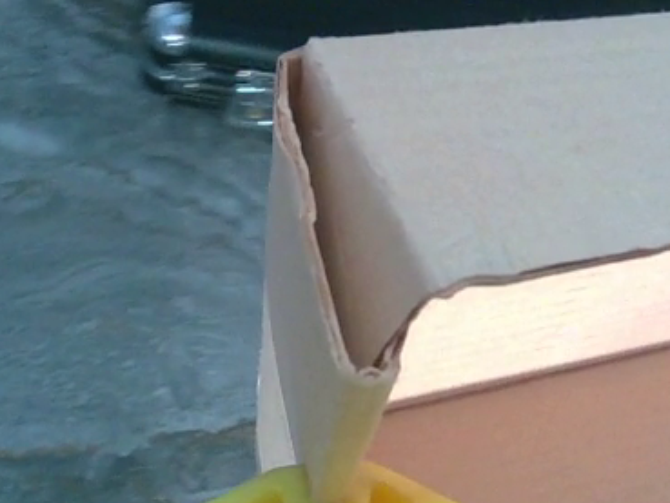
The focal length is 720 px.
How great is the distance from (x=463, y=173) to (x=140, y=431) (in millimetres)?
254

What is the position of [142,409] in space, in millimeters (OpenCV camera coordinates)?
(-80, 66, 294)

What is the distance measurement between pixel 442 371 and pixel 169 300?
178 millimetres

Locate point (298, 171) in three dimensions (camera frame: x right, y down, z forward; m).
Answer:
(-0.004, -0.008, 0.074)

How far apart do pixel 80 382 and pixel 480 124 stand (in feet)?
0.837

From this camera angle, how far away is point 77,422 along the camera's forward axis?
28.4 centimetres

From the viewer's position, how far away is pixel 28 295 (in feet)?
0.960

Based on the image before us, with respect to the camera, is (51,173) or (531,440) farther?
(51,173)

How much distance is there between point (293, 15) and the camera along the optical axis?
0.303 metres

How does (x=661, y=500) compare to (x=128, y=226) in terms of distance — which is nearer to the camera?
(x=661, y=500)

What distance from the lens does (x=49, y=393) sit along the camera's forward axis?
284 millimetres

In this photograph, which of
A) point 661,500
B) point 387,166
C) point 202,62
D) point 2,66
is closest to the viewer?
point 387,166

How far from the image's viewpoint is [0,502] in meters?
0.266

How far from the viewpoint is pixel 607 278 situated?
0.153 meters

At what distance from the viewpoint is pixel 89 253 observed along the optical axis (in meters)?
0.307

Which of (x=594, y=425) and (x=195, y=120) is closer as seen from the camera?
(x=594, y=425)

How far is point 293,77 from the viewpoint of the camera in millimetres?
79

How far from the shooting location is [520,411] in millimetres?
170

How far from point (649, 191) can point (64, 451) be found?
0.263 meters

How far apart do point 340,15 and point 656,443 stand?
0.713 feet

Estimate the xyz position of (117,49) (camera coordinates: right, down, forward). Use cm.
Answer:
(-10.6, -9.8, 34.1)

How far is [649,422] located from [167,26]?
8.79 inches

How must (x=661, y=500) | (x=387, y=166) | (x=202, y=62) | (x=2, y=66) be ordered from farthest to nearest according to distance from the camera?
(x=2, y=66) > (x=202, y=62) > (x=661, y=500) > (x=387, y=166)
